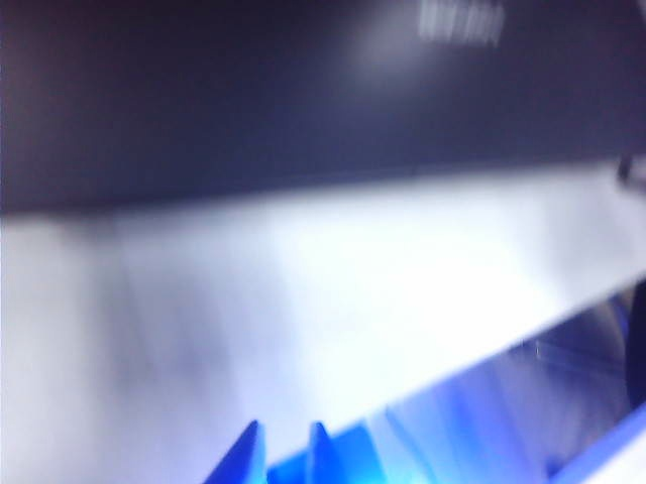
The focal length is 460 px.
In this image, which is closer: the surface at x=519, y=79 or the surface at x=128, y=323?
The surface at x=128, y=323

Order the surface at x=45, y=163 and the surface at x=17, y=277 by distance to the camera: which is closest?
The surface at x=45, y=163

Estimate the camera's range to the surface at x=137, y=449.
175 mm

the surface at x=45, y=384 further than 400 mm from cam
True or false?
False

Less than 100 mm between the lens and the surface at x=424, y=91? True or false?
False

